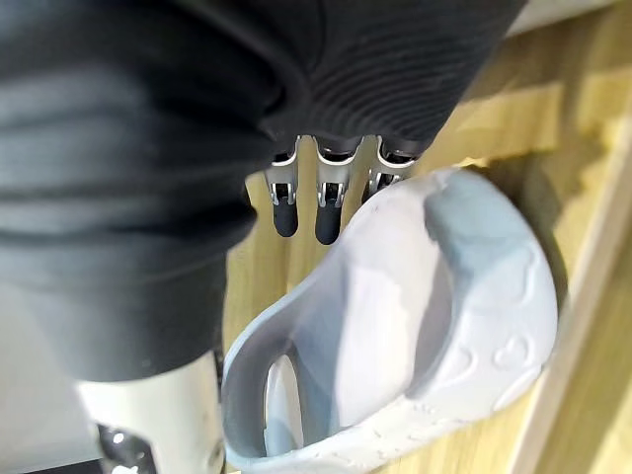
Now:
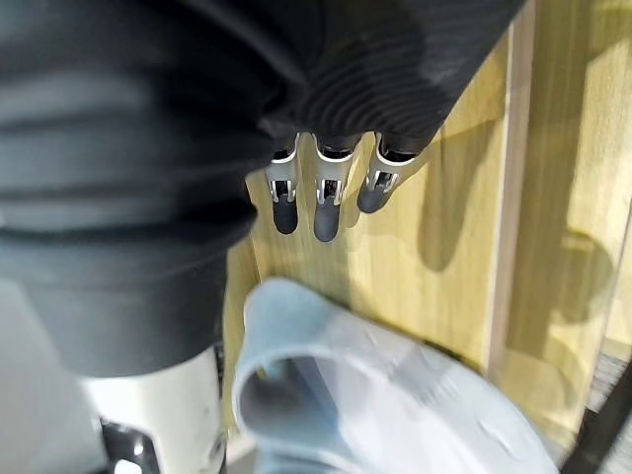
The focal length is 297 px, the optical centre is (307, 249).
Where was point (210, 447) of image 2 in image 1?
on the gripper
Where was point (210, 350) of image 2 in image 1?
on the gripper
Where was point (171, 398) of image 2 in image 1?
on the gripper
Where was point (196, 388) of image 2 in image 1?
on the gripper
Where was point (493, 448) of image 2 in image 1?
out of view
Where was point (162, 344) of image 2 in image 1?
on the gripper
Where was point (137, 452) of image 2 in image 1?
moved
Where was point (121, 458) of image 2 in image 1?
on the gripper
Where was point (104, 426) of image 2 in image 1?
on the gripper
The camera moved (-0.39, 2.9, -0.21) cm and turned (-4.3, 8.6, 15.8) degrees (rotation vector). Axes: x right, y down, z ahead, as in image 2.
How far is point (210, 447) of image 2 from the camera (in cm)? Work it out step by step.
Same point in image 1: it moves with the camera, so can't triangulate
Estimated depth ≈ 6.4 cm
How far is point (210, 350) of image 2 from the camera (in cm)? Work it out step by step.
Same point in image 1: it moves with the camera, so can't triangulate
Estimated depth ≈ 6.0 cm
